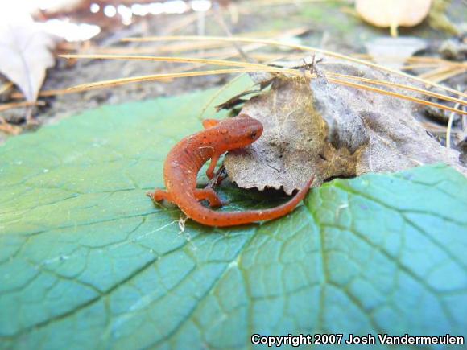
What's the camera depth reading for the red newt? Looks like 13.9 cm.
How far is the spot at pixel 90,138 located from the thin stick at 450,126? I get 10.6 cm.
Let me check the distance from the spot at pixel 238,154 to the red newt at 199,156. That's roughly 1.4 cm.
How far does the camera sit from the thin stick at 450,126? That's 14.2 cm.
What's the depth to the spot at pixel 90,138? 15.5 cm.
